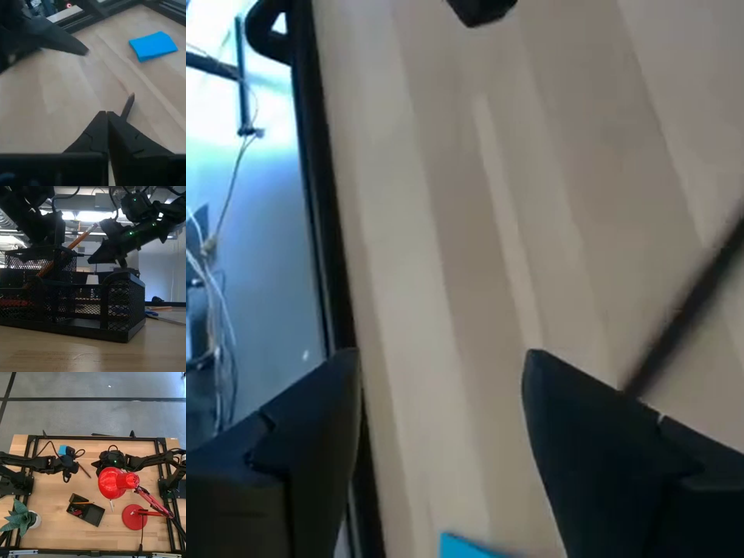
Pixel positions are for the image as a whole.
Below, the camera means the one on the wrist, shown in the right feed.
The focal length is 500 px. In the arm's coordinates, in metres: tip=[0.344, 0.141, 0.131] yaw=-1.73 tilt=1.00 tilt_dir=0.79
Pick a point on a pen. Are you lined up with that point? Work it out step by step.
Pen: pixel (743, 233)
Going straight down, the gripper lands at: (706, 367)
Error right in the picture: about 0.018 m
Error up in the picture: about 0.050 m
Picture right, in the arm's axes = (cos(yaw), sin(yaw)) = (cos(-1.73), sin(-1.73)) = (-0.159, -0.987)
Picture up, in the arm's axes = (-sin(yaw), cos(yaw)) = (0.987, -0.159)
Move = error right * picture right + error up * picture up = 0.018 * (-0.159, -0.987) + 0.050 * (0.987, -0.159) = (0.046, -0.026) m
Target = tip + move = (0.344, 0.141) + (0.046, -0.026) = (0.390, 0.115) m
Length of the move = sqrt(0.046^2 + (-0.026)^2) = 0.053 m
Lined up (within 0.02 m)? 0.053 >= 0.02, so no
